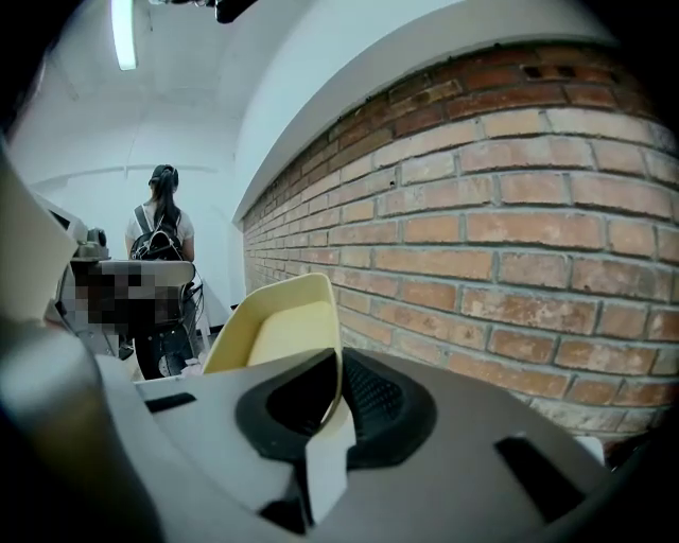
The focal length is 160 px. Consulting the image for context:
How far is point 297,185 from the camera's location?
61.8cm

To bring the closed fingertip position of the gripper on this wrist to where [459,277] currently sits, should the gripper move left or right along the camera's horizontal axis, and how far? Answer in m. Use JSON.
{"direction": "right", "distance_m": 0.203}

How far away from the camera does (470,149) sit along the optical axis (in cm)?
18.2

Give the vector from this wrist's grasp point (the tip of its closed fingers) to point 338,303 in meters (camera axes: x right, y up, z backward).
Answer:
(0.003, -0.047, -0.357)

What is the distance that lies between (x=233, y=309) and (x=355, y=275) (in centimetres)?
140.9

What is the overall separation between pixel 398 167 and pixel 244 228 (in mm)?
1854

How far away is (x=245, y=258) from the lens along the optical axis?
5.386ft

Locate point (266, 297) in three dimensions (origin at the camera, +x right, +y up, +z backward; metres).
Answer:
(-0.092, -0.035, -0.189)

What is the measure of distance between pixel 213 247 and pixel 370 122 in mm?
2064

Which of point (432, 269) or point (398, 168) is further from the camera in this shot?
point (398, 168)

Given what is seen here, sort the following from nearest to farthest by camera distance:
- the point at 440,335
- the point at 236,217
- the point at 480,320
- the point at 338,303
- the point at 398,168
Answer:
1. the point at 480,320
2. the point at 440,335
3. the point at 398,168
4. the point at 338,303
5. the point at 236,217

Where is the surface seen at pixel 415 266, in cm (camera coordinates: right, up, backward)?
(14.2, 0.6, -28.7)

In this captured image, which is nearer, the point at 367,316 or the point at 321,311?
the point at 321,311

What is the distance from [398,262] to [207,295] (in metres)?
2.211

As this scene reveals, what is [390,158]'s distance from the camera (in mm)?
298

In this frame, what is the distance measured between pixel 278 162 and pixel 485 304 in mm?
803

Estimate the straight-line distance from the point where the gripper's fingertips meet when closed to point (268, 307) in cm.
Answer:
12.1

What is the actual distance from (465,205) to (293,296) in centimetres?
29.3

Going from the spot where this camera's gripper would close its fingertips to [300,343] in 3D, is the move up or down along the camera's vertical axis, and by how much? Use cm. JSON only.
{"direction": "down", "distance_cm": 2.3}

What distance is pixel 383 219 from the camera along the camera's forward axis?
0.335 metres

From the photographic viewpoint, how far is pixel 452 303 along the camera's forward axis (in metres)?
0.237

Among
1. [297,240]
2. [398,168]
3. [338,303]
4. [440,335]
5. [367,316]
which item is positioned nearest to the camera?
[440,335]

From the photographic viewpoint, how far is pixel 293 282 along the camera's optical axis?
0.605 feet

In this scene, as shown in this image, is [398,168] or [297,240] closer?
[398,168]

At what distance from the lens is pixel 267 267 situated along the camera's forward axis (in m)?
0.985

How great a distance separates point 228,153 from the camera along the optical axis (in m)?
1.537

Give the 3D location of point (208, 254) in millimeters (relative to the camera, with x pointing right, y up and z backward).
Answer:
(-1575, 192, -1593)
